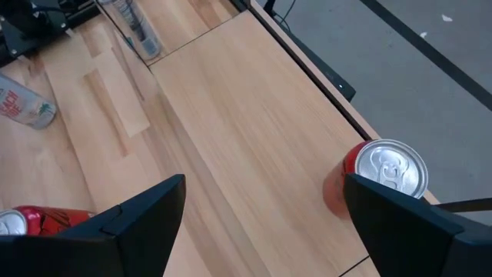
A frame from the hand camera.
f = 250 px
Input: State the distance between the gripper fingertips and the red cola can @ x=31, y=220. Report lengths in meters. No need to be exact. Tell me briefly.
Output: The distance from the fingertips to the red cola can @ x=31, y=220 is 0.30 meters.
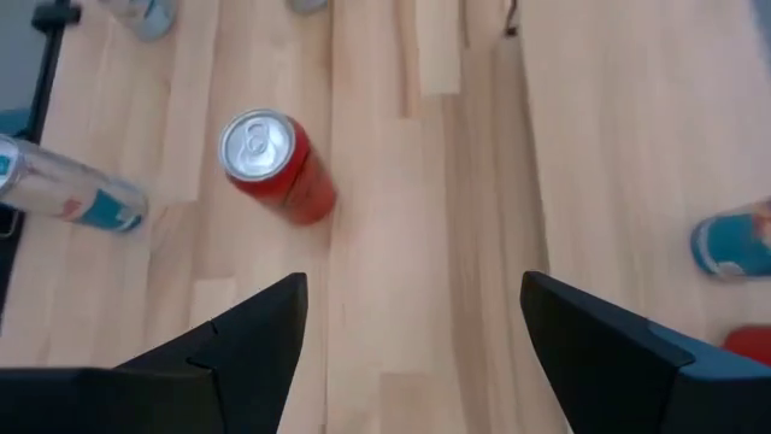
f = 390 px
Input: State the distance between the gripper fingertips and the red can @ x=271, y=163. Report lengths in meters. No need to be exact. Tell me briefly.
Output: The distance from the fingertips to the red can @ x=271, y=163 is 0.19 meters.
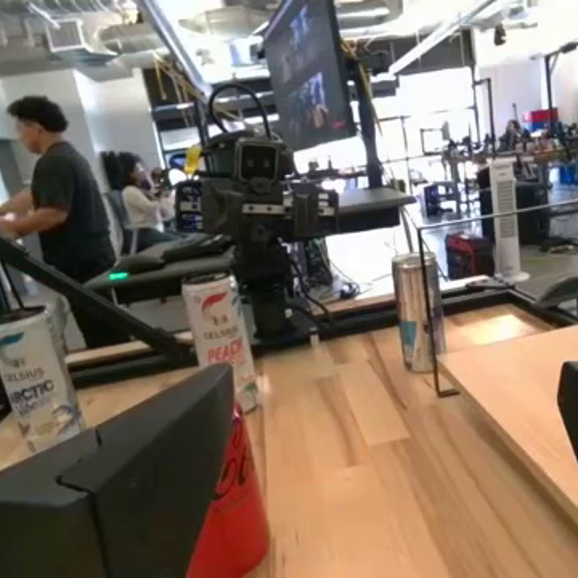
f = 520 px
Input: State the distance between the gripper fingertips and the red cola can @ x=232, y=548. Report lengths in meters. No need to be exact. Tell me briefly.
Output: The distance from the fingertips to the red cola can @ x=232, y=548 is 0.28 meters.
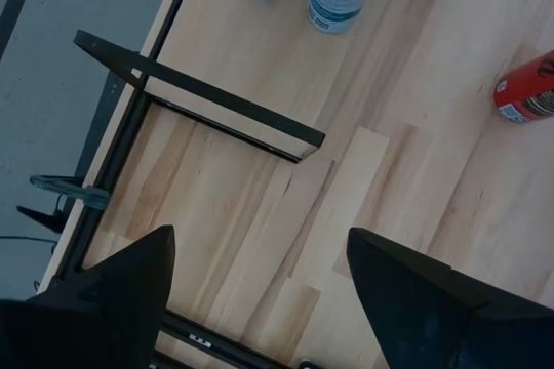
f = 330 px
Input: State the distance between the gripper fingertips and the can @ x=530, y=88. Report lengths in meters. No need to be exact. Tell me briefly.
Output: The distance from the fingertips to the can @ x=530, y=88 is 0.38 meters.
